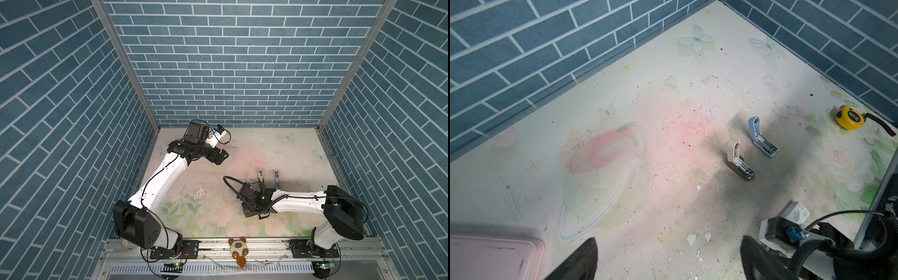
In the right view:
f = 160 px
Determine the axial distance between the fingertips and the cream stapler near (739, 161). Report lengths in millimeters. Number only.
253
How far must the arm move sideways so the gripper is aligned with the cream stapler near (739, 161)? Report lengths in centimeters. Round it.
17 right
